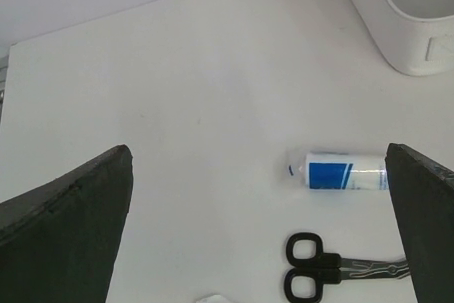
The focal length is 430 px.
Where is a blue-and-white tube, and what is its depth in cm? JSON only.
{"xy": [328, 171], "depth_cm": 39.6}
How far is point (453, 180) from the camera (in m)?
0.107
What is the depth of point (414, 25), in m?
0.432
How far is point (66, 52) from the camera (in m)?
0.600
